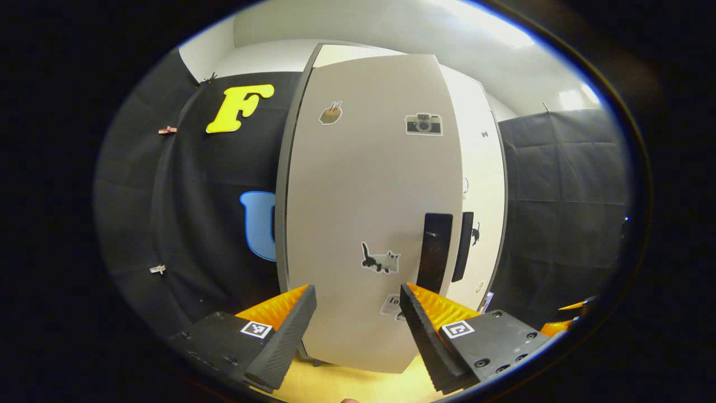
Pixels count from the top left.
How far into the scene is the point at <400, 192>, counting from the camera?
approximately 205 mm
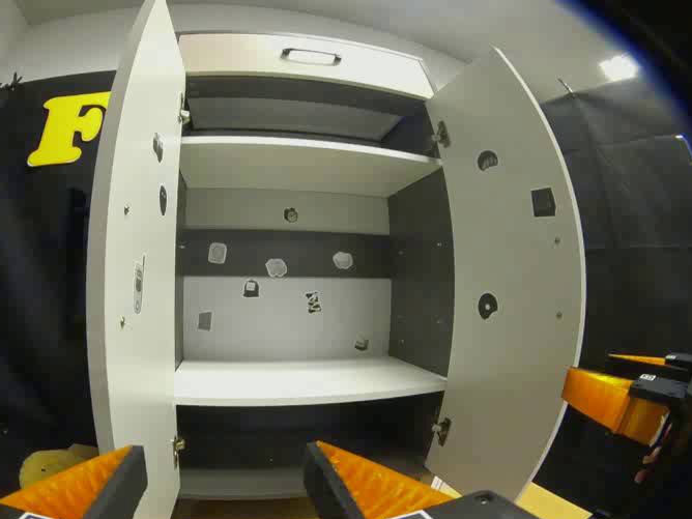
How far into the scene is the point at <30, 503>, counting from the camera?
approximately 39 mm
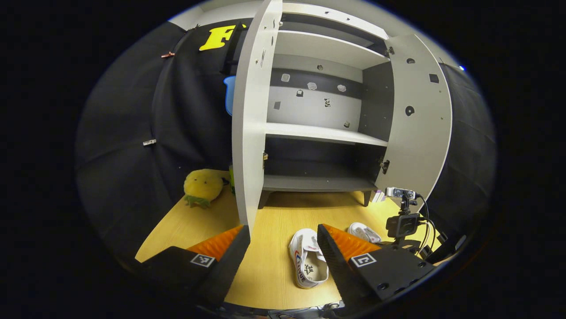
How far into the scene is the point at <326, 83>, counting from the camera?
approximately 578 mm
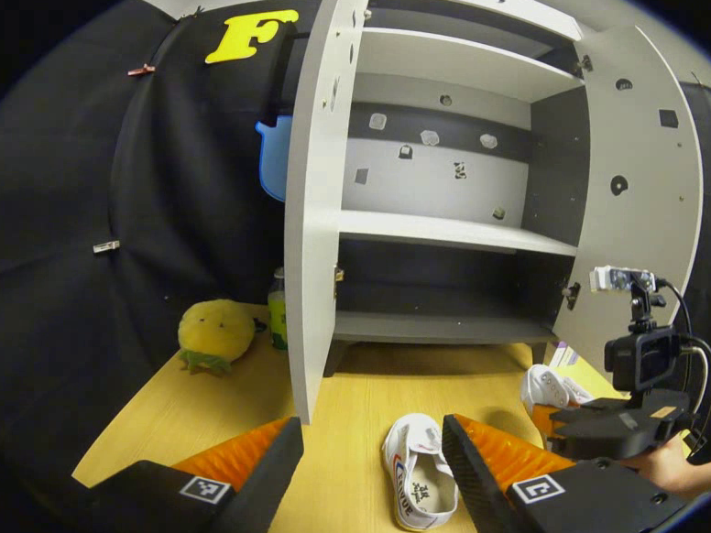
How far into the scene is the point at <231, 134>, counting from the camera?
approximately 716 mm
